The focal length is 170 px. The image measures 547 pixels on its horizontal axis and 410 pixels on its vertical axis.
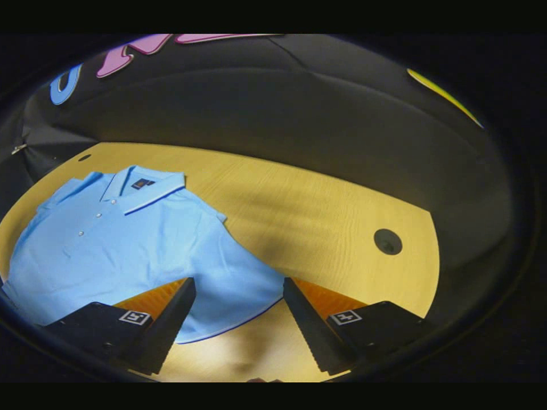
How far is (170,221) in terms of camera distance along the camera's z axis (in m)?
0.206

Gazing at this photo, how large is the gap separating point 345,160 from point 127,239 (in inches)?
15.37

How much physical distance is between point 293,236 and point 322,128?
0.646 ft

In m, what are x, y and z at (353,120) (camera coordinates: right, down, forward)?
(0.131, -0.147, 0.203)

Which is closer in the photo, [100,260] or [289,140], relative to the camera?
[100,260]

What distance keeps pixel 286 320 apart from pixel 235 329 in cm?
5.8

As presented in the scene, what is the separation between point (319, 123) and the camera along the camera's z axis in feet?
0.766

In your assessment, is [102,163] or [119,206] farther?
[102,163]

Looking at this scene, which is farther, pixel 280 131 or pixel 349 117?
pixel 280 131

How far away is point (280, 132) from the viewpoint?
27.6 cm

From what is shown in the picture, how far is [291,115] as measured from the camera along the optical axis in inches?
9.21

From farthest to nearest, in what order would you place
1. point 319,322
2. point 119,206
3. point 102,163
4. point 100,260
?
point 102,163 > point 119,206 > point 100,260 > point 319,322

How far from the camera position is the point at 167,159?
31.5 centimetres

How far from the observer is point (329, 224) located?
265 mm

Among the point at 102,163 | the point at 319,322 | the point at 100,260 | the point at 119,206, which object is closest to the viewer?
the point at 319,322

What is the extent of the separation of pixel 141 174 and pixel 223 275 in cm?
28.2

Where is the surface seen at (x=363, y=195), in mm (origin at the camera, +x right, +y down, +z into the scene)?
(207, -28, 347)

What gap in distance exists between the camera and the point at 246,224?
0.767 ft

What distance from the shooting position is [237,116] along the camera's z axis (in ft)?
0.839

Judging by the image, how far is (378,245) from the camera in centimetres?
25.7

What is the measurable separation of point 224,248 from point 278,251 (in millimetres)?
70

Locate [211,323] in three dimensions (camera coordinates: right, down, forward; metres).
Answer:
(-0.057, 0.139, 0.128)

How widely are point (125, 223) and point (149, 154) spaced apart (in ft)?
0.787
